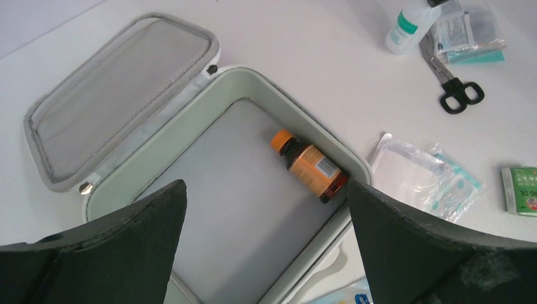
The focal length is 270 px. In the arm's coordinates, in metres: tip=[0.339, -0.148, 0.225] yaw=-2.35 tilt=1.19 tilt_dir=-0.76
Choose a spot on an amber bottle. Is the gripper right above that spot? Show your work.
Amber bottle: at (310, 166)
Where the gripper would land: (277, 216)
Gap right in the picture ≈ 0.041 m
Gap up in the picture ≈ 0.053 m
Picture right, in the arm's axes = (cos(yaw), sin(yaw)) = (cos(-2.35), sin(-2.35)) = (-0.703, -0.711)
Picture up, in the arm's axes = (-sin(yaw), cos(yaw)) = (0.711, -0.703)
Move = gap right × picture right + gap up × picture up = 0.041 × (-0.703, -0.711) + 0.053 × (0.711, -0.703) = (0.009, -0.066) m
New position = tip + move = (0.339, -0.148) + (0.009, -0.066) = (0.348, -0.214) m
Distance to move = √(0.009² + (-0.066)²) = 0.067 m
Lined up (within 0.02 m)? 0.067 ≥ 0.02, so no
